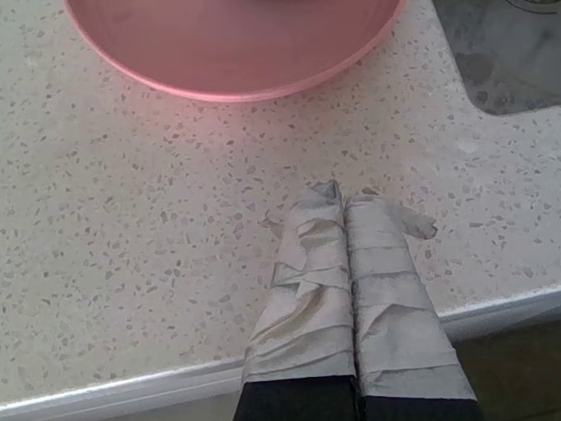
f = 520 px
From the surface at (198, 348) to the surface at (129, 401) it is 0.051m.
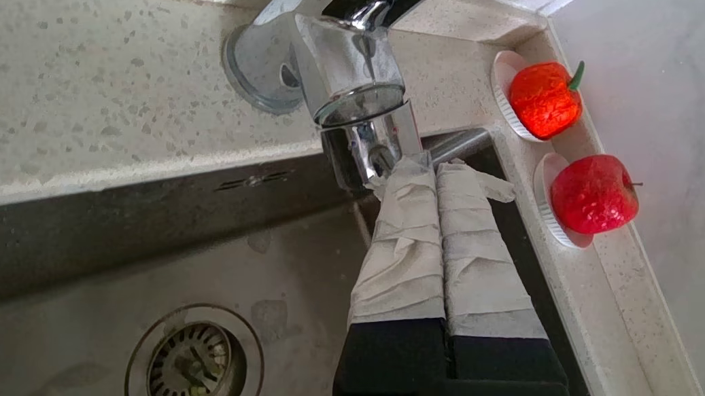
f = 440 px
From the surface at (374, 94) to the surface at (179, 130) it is 0.088m.
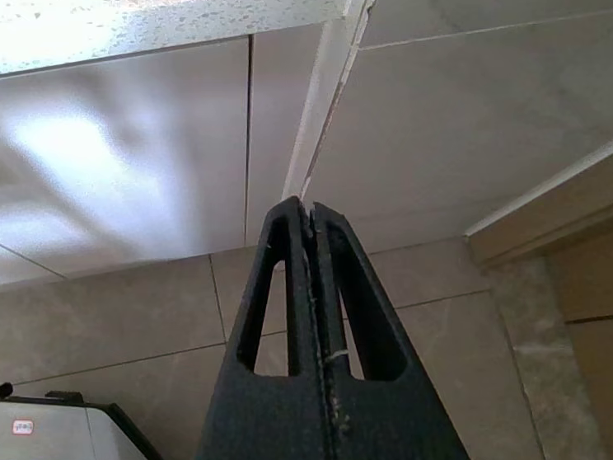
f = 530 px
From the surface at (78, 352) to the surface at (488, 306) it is 1.049m.
